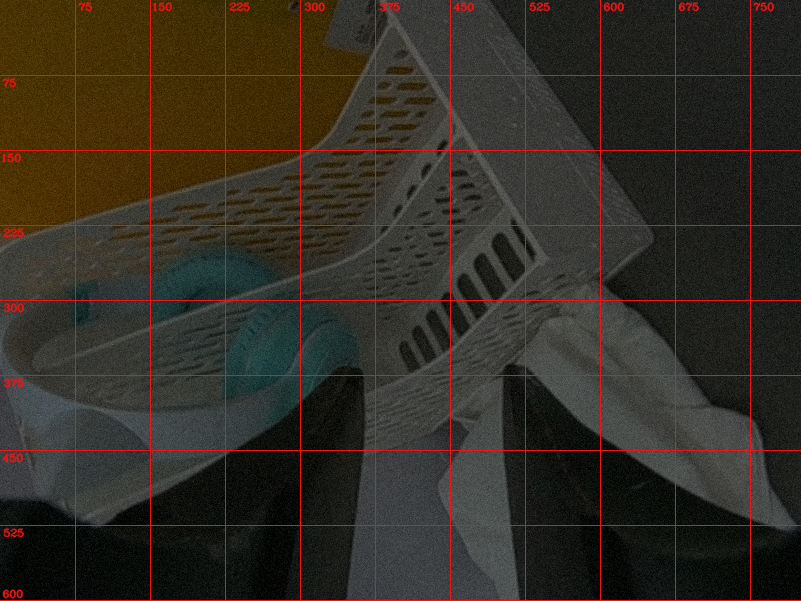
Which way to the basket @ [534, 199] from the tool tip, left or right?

right

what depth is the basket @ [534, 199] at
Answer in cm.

34.6

